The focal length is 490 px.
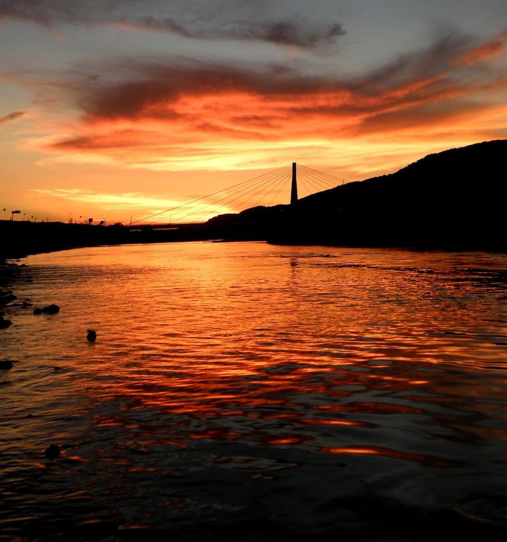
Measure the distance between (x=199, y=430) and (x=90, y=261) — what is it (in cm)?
6027

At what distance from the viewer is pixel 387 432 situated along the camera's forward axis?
556cm

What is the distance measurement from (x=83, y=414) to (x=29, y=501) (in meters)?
2.34

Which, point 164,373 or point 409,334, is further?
point 409,334

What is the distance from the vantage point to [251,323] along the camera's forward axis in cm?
1378

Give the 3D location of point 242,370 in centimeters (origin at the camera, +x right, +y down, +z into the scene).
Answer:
(-19, 175, 858)

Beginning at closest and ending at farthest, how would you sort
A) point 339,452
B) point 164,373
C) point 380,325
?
point 339,452, point 164,373, point 380,325

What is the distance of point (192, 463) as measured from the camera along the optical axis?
4.91m

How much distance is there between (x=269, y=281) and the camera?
28891 mm

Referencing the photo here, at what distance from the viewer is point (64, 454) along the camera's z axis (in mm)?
5164

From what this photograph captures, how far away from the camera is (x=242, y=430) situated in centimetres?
575

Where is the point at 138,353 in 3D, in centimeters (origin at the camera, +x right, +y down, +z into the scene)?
(-245, 175, 1031)

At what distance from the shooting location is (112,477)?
4621 mm

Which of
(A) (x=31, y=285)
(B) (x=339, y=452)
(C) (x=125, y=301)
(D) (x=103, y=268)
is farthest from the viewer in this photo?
(D) (x=103, y=268)

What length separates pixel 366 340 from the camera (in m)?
10.8

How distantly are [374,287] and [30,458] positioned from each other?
19.4 meters

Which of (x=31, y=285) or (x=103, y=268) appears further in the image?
(x=103, y=268)

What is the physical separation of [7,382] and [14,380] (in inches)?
6.3

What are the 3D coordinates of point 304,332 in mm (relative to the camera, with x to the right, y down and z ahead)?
(1268, 1515, 12016)

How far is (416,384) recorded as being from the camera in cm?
740

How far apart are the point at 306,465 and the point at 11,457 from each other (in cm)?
311

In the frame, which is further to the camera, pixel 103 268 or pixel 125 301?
pixel 103 268

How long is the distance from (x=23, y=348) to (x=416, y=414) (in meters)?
8.76
